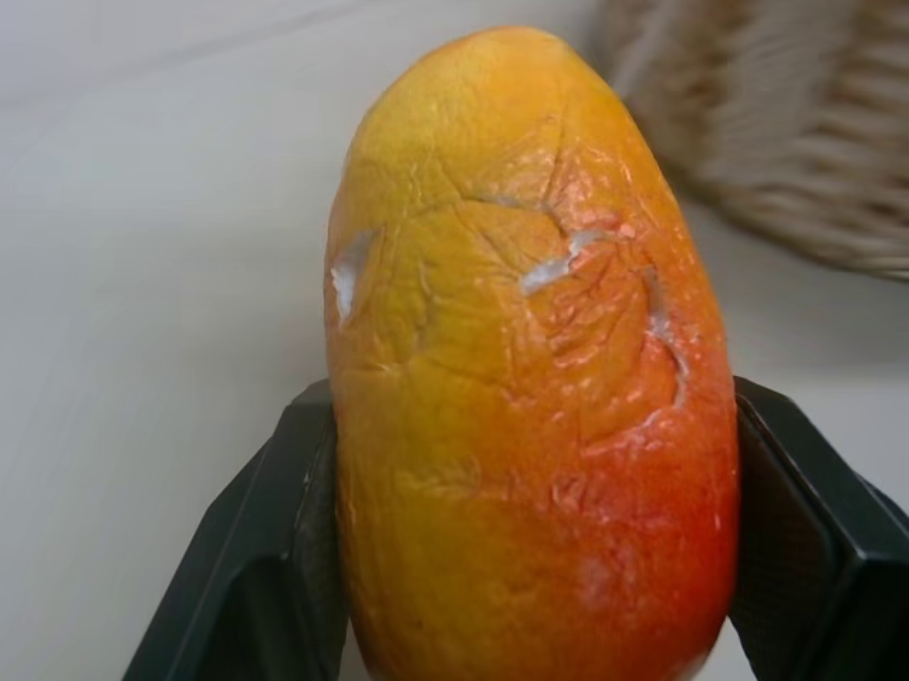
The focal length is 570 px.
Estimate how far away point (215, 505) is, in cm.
6.2
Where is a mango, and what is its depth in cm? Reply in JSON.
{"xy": [527, 383], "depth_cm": 5.8}
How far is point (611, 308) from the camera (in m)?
0.061
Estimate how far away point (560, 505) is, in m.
0.056
